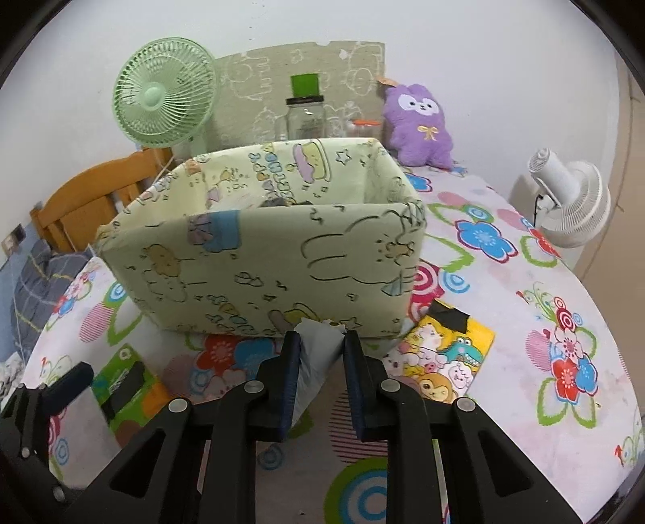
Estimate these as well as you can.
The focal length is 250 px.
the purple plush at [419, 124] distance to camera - 38.9 cm
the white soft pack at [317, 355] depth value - 11.0 cm
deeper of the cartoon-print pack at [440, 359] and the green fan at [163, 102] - The green fan
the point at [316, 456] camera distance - 10.8 cm
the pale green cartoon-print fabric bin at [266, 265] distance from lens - 11.6 cm
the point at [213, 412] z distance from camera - 6.7 cm
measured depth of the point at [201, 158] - 21.5 cm
